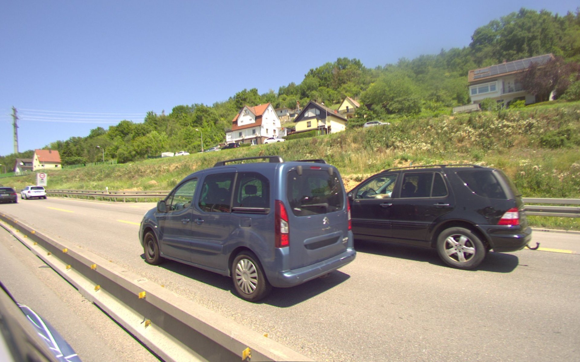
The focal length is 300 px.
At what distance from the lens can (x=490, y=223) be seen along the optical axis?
193 inches

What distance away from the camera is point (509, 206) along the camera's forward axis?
15.3 feet

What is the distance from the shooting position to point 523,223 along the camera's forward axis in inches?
178

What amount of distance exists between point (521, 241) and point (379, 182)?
10.8ft

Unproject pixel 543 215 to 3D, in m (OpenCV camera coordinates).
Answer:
(3.71, 0.50, 4.33)

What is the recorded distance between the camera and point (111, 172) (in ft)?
224

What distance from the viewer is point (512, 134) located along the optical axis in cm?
2668

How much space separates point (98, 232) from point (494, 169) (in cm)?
1058

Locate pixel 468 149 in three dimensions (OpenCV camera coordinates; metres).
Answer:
(16.46, -2.71, 27.11)

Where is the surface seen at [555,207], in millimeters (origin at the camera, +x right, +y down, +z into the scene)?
(3856, 380, 4295)

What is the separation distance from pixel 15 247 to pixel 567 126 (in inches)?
1390

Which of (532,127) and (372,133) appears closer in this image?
(532,127)

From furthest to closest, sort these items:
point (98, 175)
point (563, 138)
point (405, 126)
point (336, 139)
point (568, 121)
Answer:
point (98, 175) → point (336, 139) → point (405, 126) → point (568, 121) → point (563, 138)

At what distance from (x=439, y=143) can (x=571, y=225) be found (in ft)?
88.1

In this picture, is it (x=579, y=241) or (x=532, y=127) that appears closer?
(x=579, y=241)

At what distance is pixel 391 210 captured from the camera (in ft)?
9.03

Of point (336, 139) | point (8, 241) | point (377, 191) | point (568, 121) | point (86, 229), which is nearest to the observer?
point (377, 191)

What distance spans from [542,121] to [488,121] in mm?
4062

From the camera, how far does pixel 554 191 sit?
4.40 metres

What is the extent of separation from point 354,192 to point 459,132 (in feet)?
102

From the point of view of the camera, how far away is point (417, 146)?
2986cm

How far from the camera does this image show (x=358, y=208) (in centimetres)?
274

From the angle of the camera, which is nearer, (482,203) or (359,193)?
(359,193)
